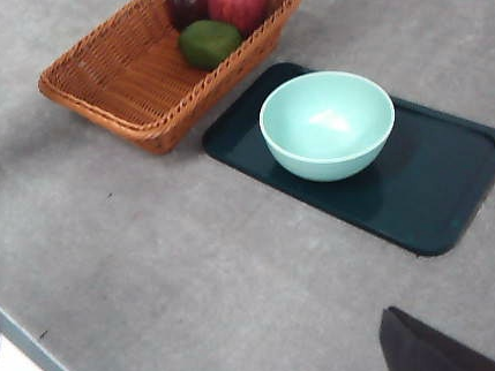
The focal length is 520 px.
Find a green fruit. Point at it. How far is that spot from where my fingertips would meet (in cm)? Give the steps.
Where the fingertips would meet: pixel (193, 324), depth: about 12.3 cm
Green fruit: pixel (207, 40), depth: about 58.2 cm
Ahead = object depth - fingertip depth = 58.2 - 12.3 = 45.9 cm
Right of the fingertips: about 1.9 cm
Down from the fingertips: about -20.8 cm
Total distance = sqrt(ahead^2 + right^2 + down^2) = sqrt(45.9^2 + 1.9^2 + (-20.8)^2) = 50.4 cm
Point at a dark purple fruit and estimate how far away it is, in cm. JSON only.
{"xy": [186, 0], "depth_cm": 62.7}
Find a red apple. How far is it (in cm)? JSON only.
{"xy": [238, 0], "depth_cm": 59.4}
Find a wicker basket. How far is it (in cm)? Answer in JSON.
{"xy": [125, 77], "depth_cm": 64.6}
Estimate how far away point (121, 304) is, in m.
0.459
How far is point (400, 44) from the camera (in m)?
0.609
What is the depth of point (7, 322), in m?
0.475
